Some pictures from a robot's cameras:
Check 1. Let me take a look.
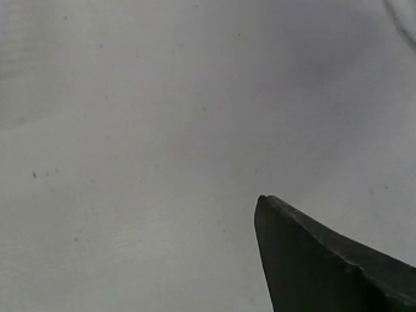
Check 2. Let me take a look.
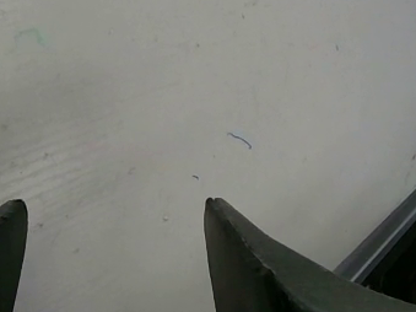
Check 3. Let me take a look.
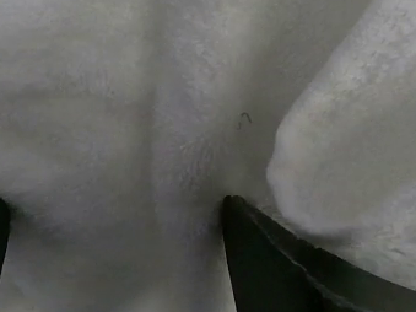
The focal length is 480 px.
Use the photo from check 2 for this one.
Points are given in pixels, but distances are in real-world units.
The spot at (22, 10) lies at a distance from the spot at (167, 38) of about 0.085 metres.
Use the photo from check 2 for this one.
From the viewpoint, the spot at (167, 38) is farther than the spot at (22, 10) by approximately 0.061 metres.
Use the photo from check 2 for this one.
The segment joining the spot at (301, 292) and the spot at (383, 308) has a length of 0.013 metres.
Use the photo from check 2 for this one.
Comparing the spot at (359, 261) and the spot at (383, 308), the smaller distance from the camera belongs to the spot at (383, 308).
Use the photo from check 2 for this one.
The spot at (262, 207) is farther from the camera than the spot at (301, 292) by 0.246 metres.
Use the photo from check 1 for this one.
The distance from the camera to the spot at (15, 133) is 0.388 metres.
